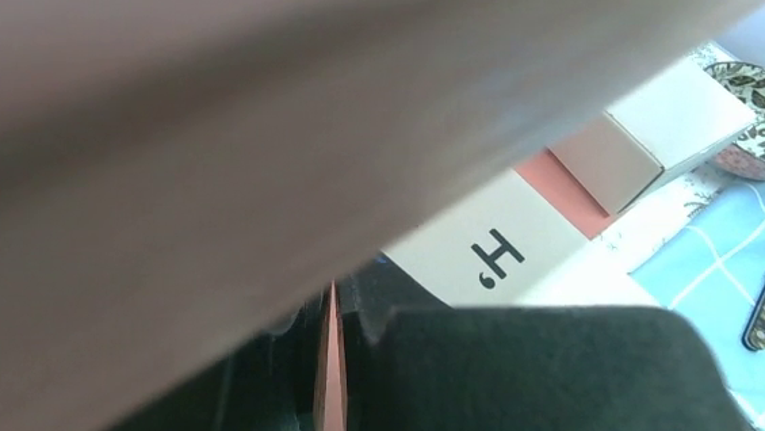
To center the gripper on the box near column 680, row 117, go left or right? Right
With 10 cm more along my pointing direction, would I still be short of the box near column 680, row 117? Nope
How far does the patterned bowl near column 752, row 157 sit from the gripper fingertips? 42.2 cm
